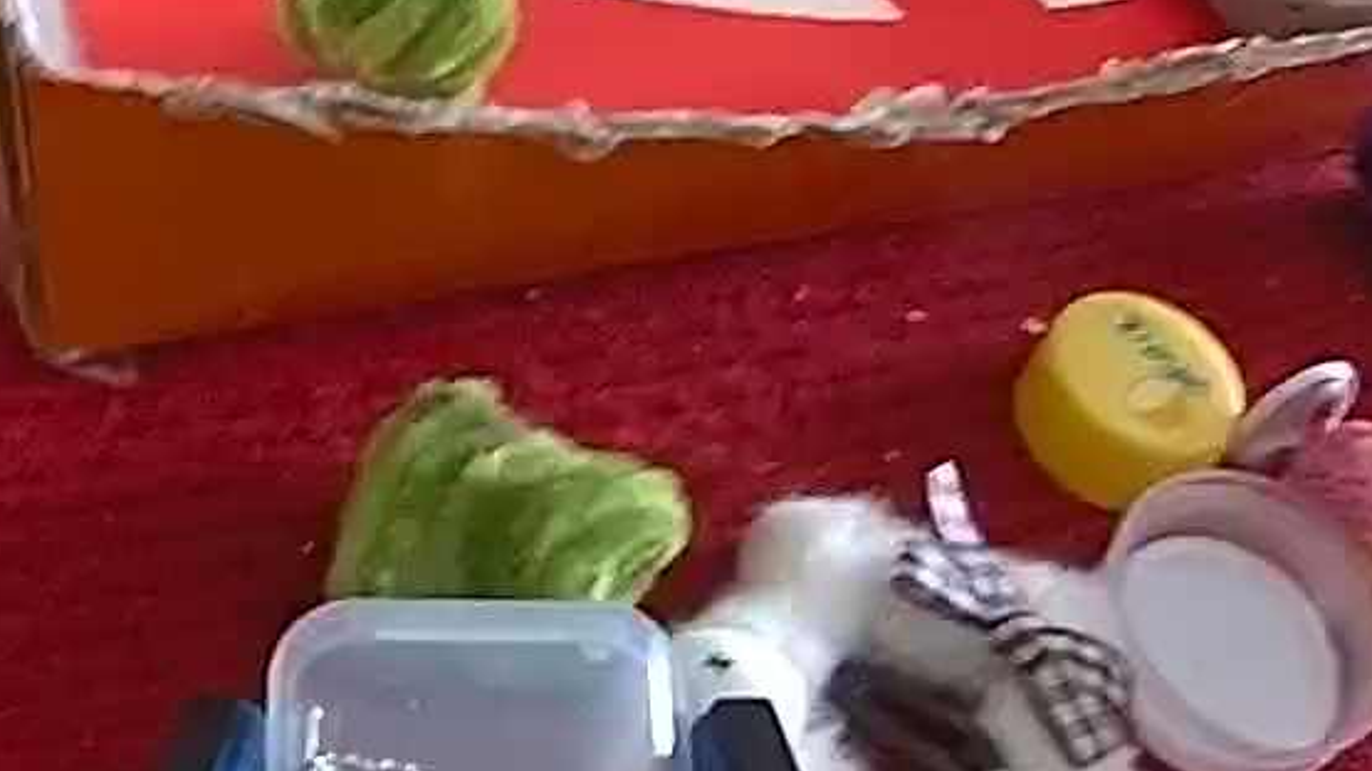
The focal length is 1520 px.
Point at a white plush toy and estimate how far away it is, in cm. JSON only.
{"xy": [970, 747], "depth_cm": 14.5}
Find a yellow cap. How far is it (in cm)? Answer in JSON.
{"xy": [1130, 394], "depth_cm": 18.3}
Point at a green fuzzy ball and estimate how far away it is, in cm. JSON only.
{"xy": [508, 500], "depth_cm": 14.7}
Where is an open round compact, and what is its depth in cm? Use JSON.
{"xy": [1244, 661], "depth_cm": 16.4}
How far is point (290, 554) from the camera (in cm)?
16.8
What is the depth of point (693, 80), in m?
0.23
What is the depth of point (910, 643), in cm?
15.0
